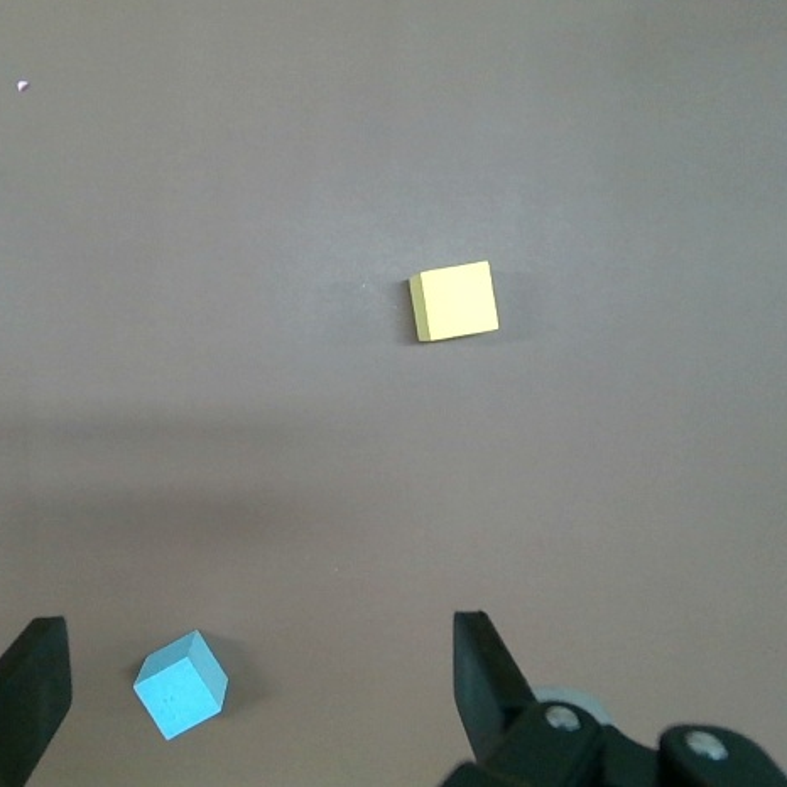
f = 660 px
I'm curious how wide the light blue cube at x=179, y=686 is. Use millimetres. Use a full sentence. The real-world width of the light blue cube at x=179, y=686 is close to 76 mm.
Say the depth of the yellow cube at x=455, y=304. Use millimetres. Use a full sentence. In this image, the depth of the yellow cube at x=455, y=304 is roughly 548 mm.
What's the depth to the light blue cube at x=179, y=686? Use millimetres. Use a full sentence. Seen from the camera, the light blue cube at x=179, y=686 lies at a depth of 591 mm.
